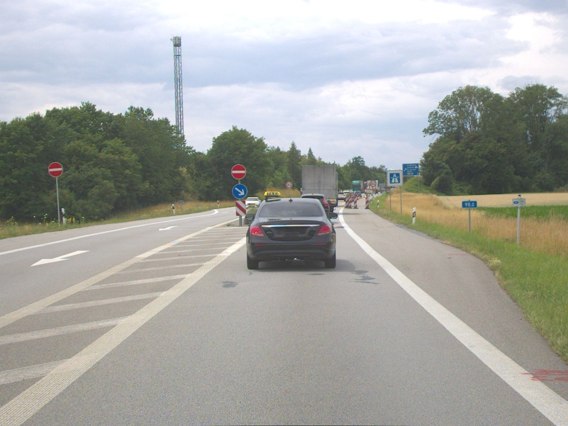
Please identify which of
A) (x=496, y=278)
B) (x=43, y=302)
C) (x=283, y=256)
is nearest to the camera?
(x=43, y=302)

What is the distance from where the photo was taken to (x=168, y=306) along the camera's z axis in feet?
53.9

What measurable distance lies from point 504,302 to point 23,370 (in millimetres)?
8470

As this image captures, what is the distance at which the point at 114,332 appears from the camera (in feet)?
43.7

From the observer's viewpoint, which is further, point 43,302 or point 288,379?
point 43,302

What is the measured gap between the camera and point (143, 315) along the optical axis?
15.2 metres

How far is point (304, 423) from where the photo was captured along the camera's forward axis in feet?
26.9

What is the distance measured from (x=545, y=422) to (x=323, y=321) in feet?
22.0

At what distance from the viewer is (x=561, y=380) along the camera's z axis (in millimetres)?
9912

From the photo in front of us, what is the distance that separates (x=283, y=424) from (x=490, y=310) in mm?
8364

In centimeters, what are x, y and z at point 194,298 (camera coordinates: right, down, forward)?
(-131, 123, 1773)

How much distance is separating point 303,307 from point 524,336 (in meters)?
4.06

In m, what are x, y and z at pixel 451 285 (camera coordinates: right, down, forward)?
(2.79, 1.19, 20.17)

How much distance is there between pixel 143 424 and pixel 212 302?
9.05 metres

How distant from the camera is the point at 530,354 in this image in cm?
1154

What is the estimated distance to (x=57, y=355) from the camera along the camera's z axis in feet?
37.7

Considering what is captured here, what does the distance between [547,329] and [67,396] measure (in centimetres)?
630

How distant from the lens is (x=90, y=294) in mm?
18423

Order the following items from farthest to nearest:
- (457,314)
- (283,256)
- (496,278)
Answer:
1. (283,256)
2. (496,278)
3. (457,314)

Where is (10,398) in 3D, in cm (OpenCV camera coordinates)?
(-202, 136, 901)

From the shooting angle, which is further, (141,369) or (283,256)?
(283,256)

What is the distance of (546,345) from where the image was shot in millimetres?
12170

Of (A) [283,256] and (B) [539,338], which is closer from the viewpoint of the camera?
(B) [539,338]
